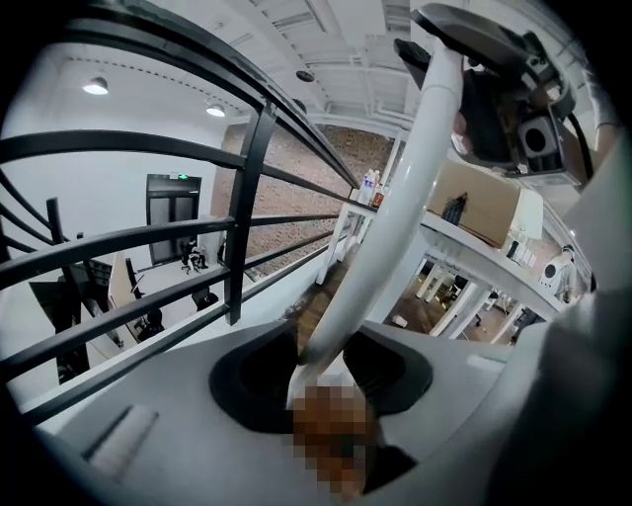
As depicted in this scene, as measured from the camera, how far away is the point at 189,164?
3682mm

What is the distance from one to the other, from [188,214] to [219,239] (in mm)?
1563

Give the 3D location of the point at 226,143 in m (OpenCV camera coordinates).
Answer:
(-3.221, -3.794, 4.229)

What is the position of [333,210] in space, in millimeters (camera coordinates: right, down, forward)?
(399, -896, 3422)

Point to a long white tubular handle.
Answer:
[395, 218]

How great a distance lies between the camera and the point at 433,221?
0.25m

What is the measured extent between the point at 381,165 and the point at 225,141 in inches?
210.43

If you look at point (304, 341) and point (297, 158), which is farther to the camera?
point (297, 158)

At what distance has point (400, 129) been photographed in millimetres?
2291

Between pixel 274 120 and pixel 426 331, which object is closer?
pixel 274 120

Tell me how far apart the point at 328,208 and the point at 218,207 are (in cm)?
430.2

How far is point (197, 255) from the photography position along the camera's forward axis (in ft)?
15.19

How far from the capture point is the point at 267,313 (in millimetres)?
739

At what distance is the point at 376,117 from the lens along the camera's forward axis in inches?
88.61

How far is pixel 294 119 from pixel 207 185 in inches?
245.39

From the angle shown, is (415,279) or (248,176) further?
(415,279)

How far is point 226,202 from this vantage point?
4.73m

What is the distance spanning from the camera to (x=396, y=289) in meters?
0.33
